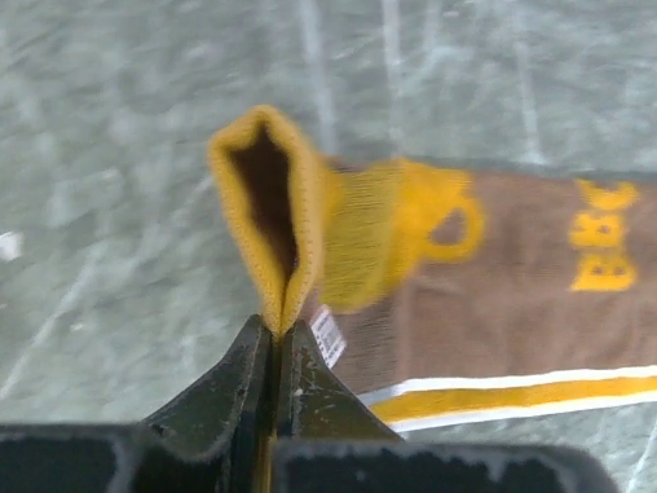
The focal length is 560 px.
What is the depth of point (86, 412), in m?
0.26
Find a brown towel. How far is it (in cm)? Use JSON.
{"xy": [527, 295], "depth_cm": 29.2}
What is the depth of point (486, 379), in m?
0.30
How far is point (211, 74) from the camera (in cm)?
24.6
